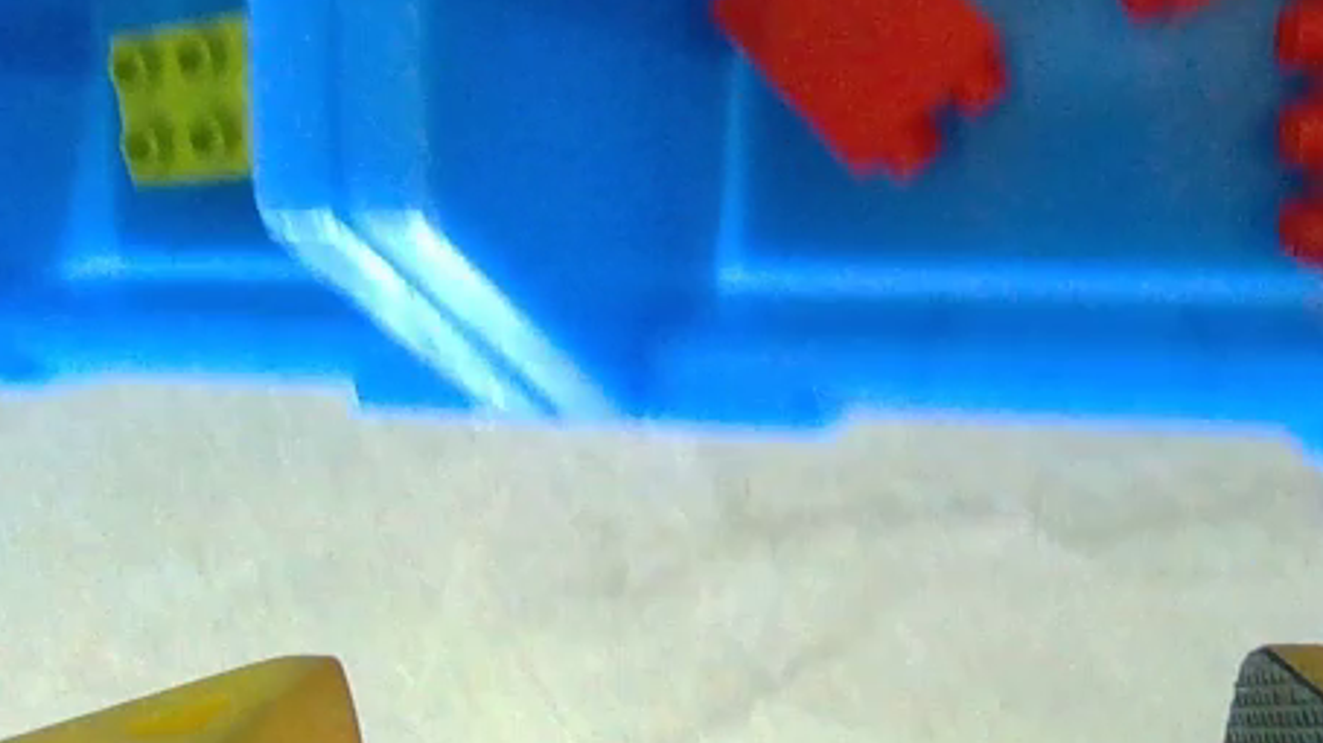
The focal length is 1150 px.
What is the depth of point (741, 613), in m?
0.240
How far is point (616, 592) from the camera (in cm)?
24.7
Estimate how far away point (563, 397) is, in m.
0.169
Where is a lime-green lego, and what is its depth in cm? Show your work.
Pixel: (179, 77)
Endpoints: (178, 26), (182, 183)
Apparent span = √((182 − 178)² + (183 − 26)²) = 157 px
Real span ≈ 3.2 cm
Depth = focal length × real span / apparent span = 1150 × 3.2 / 157 = 23.4 cm
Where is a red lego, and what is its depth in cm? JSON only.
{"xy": [837, 10], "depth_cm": 18.9}
